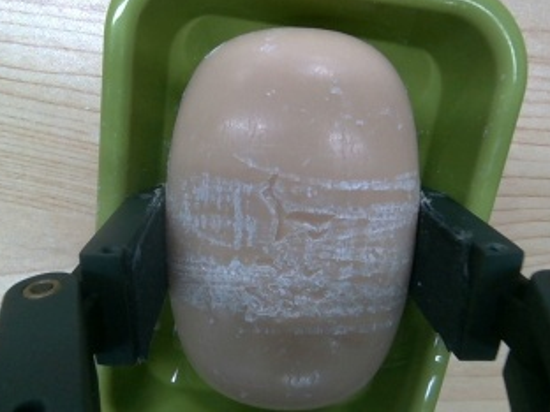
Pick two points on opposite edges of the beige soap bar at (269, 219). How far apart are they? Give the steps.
True size ≈ 5.4 cm
Opposite edges: (168, 219), (416, 219)
Apparent size = 416 - 168 = 248 px
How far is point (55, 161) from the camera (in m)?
0.122
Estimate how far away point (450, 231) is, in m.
0.074
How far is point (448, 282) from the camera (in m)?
0.075
